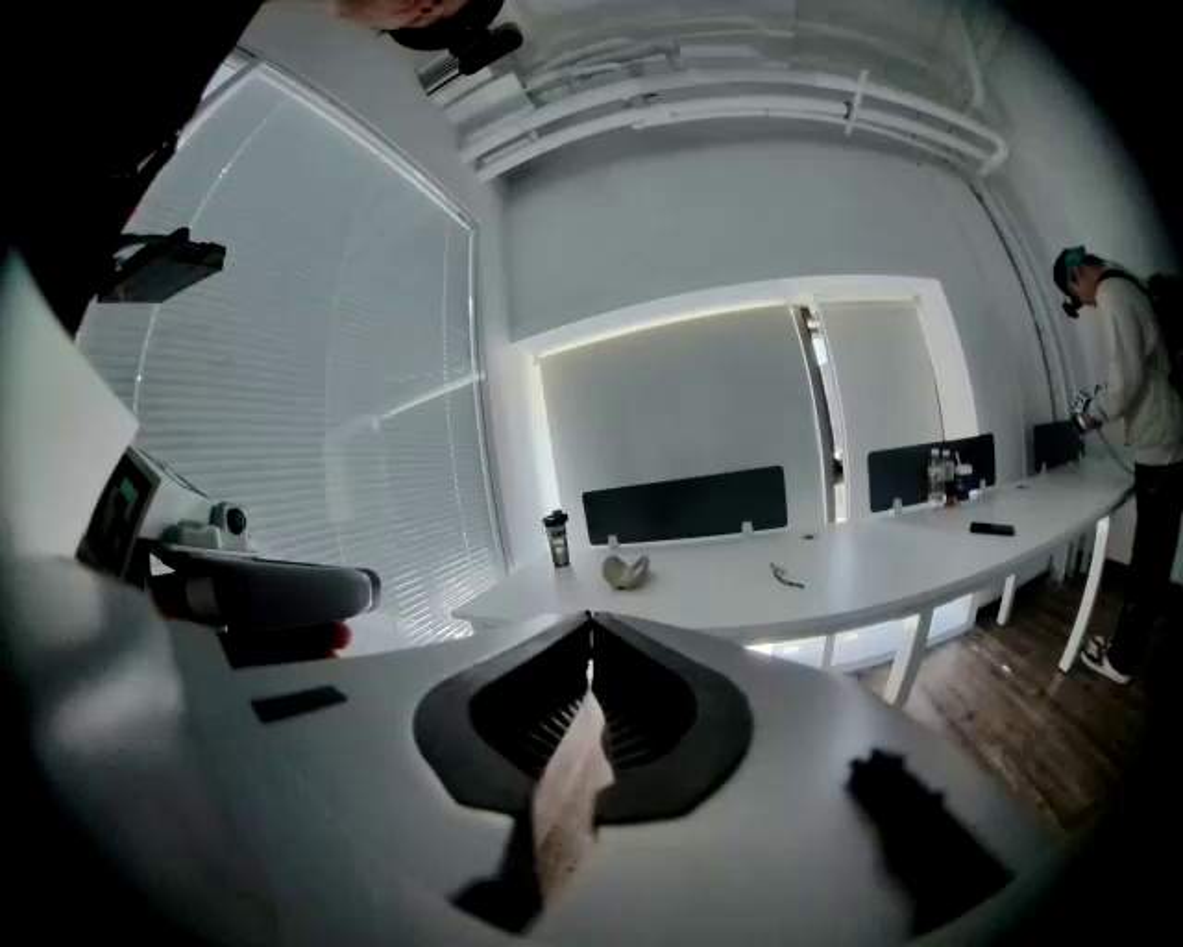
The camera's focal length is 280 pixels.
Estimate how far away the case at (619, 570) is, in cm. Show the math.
True span ≈ 12.9 cm
Edges: (604, 569), (648, 574)
Apparent span = sqrt((648 - 604)^2 + (574 - 569)^2) = 44 px
Depth = focal length * true span / apparent span = 280 * 12.9 / 44 = 82.1 cm
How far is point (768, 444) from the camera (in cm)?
112.3
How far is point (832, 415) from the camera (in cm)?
105.7
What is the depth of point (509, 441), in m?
1.185
